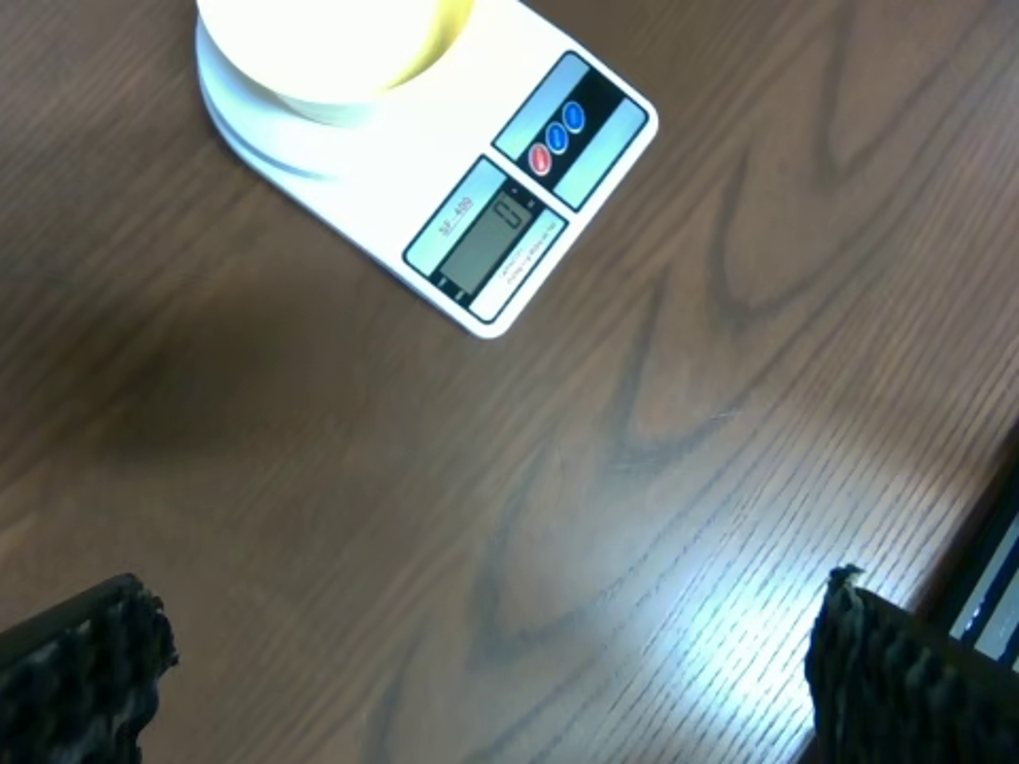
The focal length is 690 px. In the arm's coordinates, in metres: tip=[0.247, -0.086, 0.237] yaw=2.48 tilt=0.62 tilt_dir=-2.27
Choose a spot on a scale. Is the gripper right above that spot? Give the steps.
Scale: at (489, 213)
Going straight down, the gripper lands at: (479, 536)
Gap right in the image ≈ 0.003 m
Gap up in the image ≈ 0.157 m
Image right, in the arm's axes = (cos(yaw), sin(yaw)) = (cos(2.48), sin(2.48)) = (-0.789, 0.614)
Image up, in the arm's axes = (-sin(yaw), cos(yaw)) = (-0.614, -0.789)
Move = gap right * image right + gap up * image up = 0.003 * (-0.789, 0.614) + 0.157 * (-0.614, -0.789) = (-0.099, -0.122) m
New position = tip + move = (0.247, -0.086) + (-0.099, -0.122) = (0.148, -0.208) m
Distance to move = sqrt((-0.099)^2 + (-0.122)^2) = 0.157 m
Lined up (within 0.02 m)? 0.157 >= 0.02, so no
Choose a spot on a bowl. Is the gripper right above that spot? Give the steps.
Bowl: at (330, 43)
Going straight down, the gripper lands at: (479, 536)
Gap right in the image ≈ -0.070 m
Gap up in the image ≈ 0.224 m
Image right, in the arm's axes = (cos(yaw), sin(yaw)) = (cos(2.48), sin(2.48)) = (-0.789, 0.614)
Image up, in the arm's axes = (-sin(yaw), cos(yaw)) = (-0.614, -0.789)
Move = gap right * image right + gap up * image up = -0.070 * (-0.789, 0.614) + 0.224 * (-0.614, -0.789) = (-0.082, -0.220) m
New position = tip + move = (0.247, -0.086) + (-0.082, -0.220) = (0.165, -0.306) m
Distance to move = sqrt((-0.082)^2 + (-0.220)^2) = 0.235 m
Lined up (within 0.02 m)? 0.235 >= 0.02, so no
